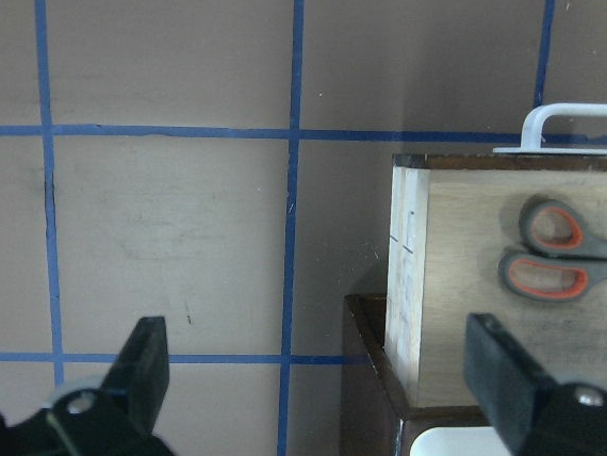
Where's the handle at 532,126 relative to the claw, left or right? Easy: right.
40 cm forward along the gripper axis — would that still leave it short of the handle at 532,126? no
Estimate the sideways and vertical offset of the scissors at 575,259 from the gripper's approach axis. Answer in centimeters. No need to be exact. Shift 21 cm to the right and 5 cm down.
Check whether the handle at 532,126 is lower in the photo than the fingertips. No.
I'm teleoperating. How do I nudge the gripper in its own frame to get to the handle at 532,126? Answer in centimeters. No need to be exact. The TCP reaches the handle at 532,126 after a tool-frame translation of 16 cm to the right, 5 cm up and 20 cm forward.
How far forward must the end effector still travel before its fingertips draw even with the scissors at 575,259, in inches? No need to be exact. Roughly 9 in.
